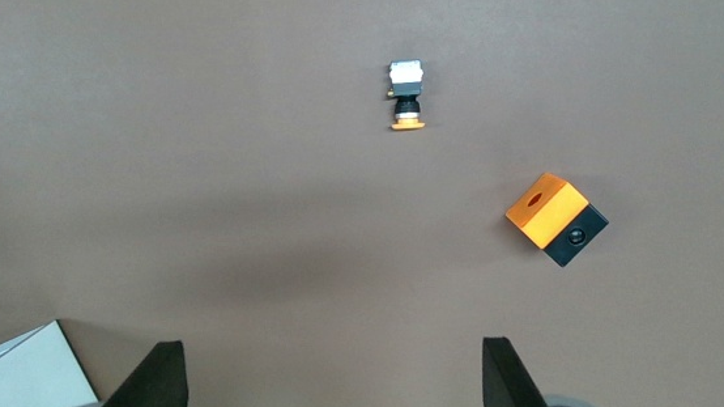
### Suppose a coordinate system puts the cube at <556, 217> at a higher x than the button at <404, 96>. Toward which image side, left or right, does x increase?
right

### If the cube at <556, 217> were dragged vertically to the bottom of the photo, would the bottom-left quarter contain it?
no

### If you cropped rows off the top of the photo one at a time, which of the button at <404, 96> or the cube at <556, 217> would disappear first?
the button

